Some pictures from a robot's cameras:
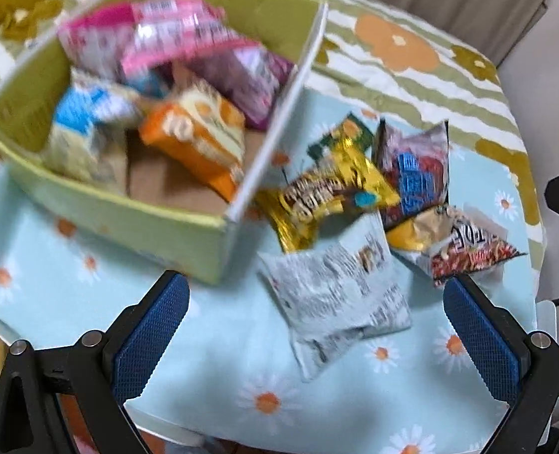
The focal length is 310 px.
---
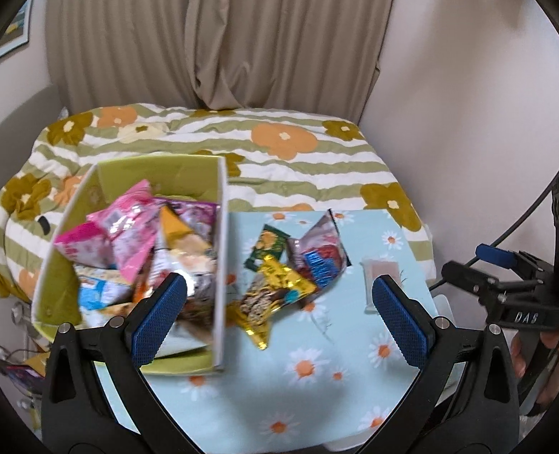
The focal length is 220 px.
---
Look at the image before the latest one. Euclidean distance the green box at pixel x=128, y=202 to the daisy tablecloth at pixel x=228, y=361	16.1cm
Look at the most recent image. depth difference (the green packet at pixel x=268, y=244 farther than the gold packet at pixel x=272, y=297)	11.2cm
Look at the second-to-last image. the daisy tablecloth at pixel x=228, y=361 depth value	24.8cm
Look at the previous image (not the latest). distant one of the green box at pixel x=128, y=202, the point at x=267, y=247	the point at x=267, y=247
